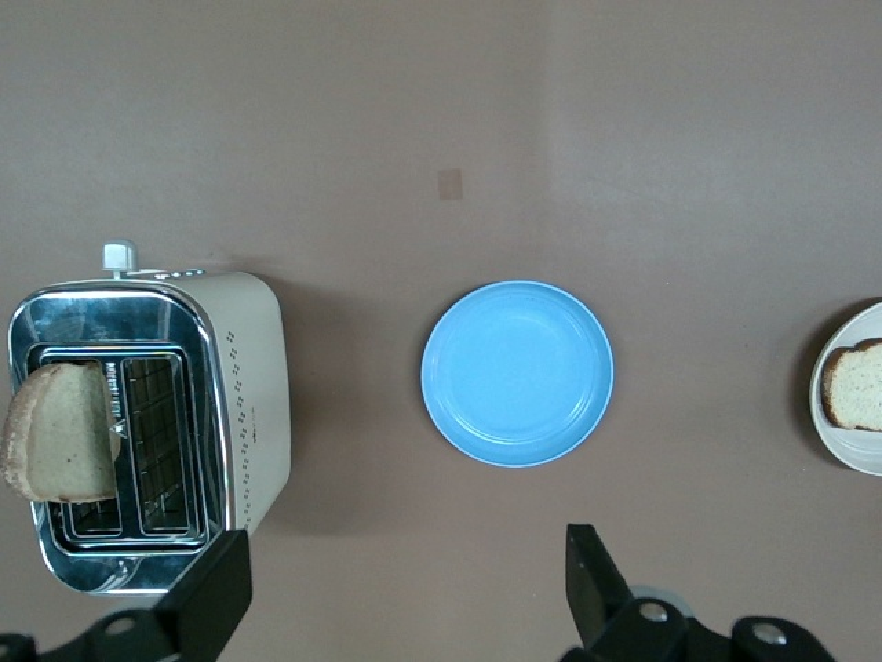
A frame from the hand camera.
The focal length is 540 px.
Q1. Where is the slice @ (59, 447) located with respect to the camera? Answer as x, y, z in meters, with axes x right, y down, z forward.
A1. (-0.269, 0.077, 0.370)

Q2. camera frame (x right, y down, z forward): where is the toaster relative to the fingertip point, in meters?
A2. (-0.176, -0.057, 0.217)

